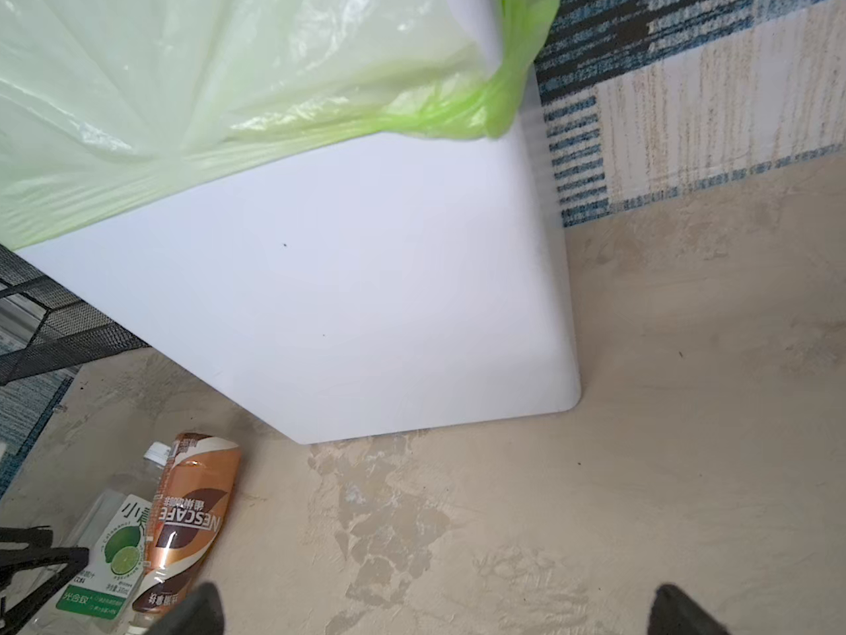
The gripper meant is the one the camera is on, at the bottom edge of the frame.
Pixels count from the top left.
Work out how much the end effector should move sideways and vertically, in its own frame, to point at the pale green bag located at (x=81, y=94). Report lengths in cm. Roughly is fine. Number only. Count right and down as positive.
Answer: (-13, -10)
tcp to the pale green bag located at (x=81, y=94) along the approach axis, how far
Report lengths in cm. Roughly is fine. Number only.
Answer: 13
